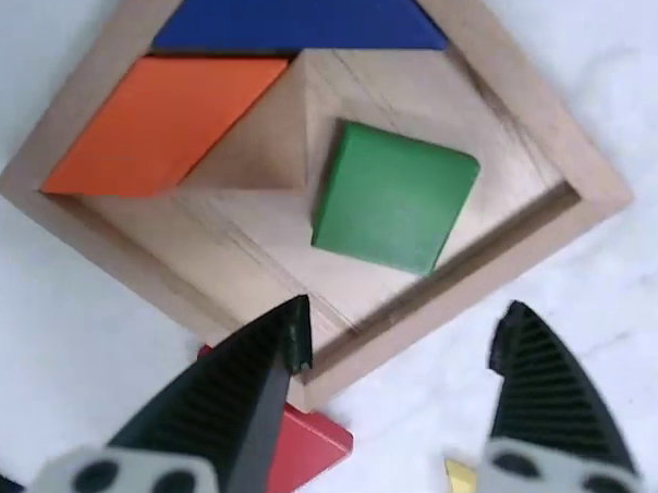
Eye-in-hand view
Input: How far back from the square wooden tray at pixel (546, 242) is the red triangle at pixel (306, 450) along the optical axis? Spell it out.
Output: two inches
Input: Tell me how far into the scene the green square at pixel (394, 195) sits, measured from the camera. Spell it out.
Output: five inches
Input: Quick check: how far is the spot at (39, 132) from the red triangle at pixel (306, 450)? Spell it out.
Output: five inches
Input: depth from camera for the orange parallelogram at pixel (166, 121)
Spell it out.
Output: five inches
